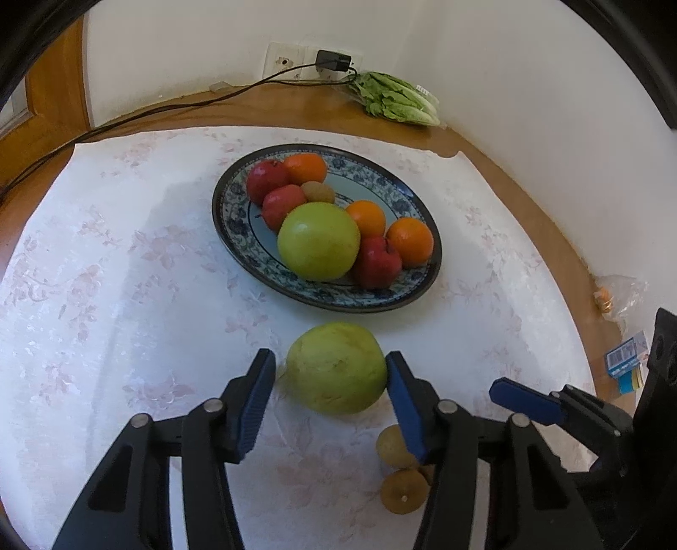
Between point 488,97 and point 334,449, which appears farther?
point 488,97

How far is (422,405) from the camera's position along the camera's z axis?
7.9 centimetres

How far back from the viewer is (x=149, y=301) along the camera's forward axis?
12.7cm

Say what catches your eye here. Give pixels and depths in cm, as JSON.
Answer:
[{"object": "blue patterned plate", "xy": [237, 220], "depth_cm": 16.3}, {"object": "green pear", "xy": [337, 367], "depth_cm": 10.1}, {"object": "tablecloth", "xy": [127, 296], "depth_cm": 12.3}]

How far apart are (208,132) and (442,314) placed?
31.2 cm

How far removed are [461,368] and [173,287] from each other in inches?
7.69

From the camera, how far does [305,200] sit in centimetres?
15.8

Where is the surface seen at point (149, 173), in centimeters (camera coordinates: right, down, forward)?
(-16.4, -10.9, 17.9)

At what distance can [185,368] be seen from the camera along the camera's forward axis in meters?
0.116

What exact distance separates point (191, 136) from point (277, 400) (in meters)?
0.287

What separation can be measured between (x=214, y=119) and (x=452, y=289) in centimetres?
34.6

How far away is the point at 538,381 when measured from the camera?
6.86 inches

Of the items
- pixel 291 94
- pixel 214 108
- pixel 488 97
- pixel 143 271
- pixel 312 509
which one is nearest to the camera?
pixel 312 509

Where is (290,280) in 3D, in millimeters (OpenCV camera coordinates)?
(-22, -7, 151)

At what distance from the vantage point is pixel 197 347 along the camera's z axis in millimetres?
124

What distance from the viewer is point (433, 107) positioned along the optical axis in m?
0.405

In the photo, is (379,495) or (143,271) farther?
(143,271)

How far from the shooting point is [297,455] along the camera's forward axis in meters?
0.110
